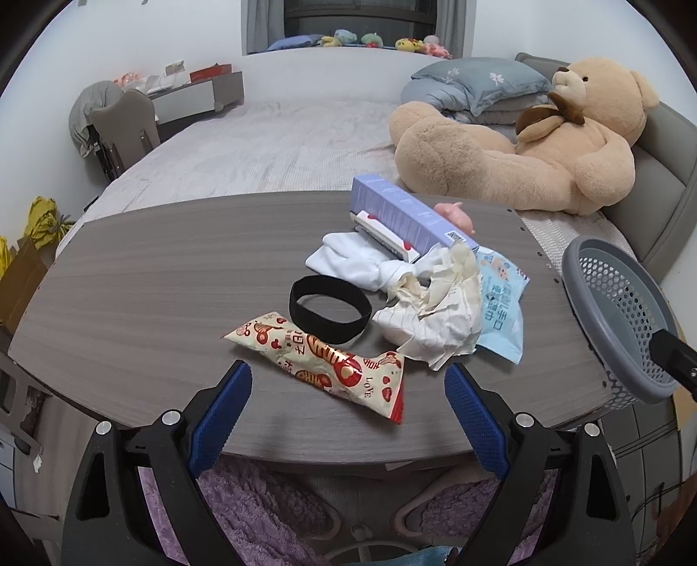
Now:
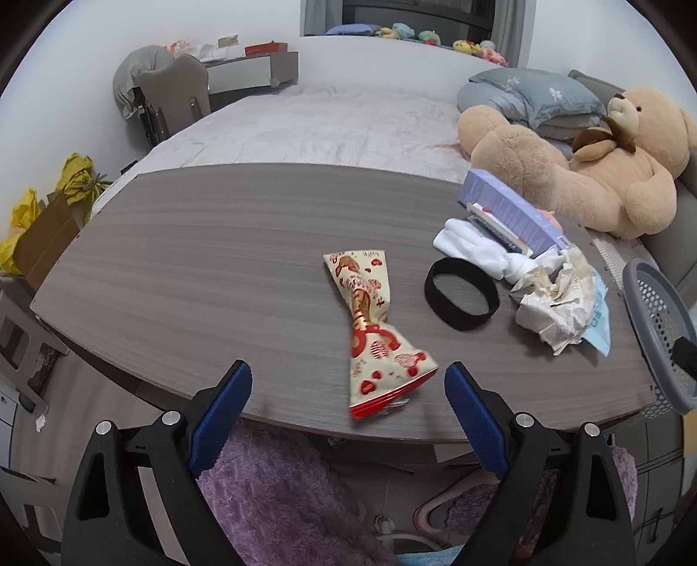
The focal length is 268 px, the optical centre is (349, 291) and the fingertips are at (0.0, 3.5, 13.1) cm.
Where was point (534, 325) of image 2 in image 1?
[395, 341]
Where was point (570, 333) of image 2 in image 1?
[447, 345]
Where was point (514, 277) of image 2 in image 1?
[387, 288]
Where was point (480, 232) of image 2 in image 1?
[365, 241]
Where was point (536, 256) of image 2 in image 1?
[417, 259]
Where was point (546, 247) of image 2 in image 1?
[429, 247]
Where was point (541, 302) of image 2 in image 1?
[401, 315]
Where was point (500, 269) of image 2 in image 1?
[370, 281]
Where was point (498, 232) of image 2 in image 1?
[379, 238]
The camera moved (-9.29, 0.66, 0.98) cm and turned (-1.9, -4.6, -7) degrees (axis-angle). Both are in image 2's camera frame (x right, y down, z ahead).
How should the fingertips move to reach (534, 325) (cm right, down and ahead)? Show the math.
Same point in image 1: (395, 341)
Lens distortion: too large to triangulate
Depth by eye ≈ 15.7 cm
Right of the camera ≈ 13.2 cm
Down from the camera ≈ 2.4 cm
From the fingertips = (right, down, depth) - fingertips = (13.2, 2.4, 15.7) - (0.0, 3.5, 13.1) = (13.2, -1.1, 2.6) cm
Between the fingers? no
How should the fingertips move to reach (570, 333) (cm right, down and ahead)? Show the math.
Same point in image 1: (447, 345)
Lens distortion: too large to triangulate
Depth by eye ≈ 14.5 cm
Right of the camera ≈ 16.3 cm
Down from the camera ≈ 3.1 cm
From the fingertips = (right, down, depth) - fingertips = (16.3, 3.1, 14.5) - (0.0, 3.5, 13.1) = (16.3, -0.4, 1.4) cm
Between the fingers? no
